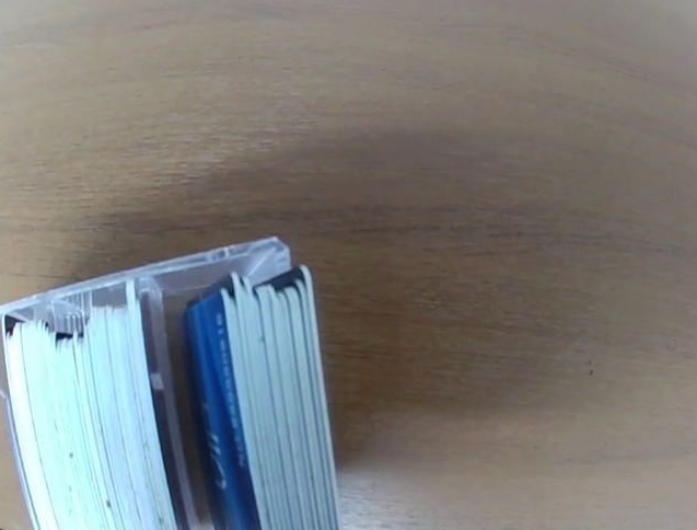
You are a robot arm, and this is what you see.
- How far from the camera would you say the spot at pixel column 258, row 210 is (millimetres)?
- Close to 154 mm.
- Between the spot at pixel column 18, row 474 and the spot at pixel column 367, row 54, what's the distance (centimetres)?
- Looks like 22.6 cm.
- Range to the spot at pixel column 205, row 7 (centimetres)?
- 16.5 cm.
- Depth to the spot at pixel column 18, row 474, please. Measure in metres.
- Approximately 0.144 m.
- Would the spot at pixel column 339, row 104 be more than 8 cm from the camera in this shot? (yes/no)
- yes
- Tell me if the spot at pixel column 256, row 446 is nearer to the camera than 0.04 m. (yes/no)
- no
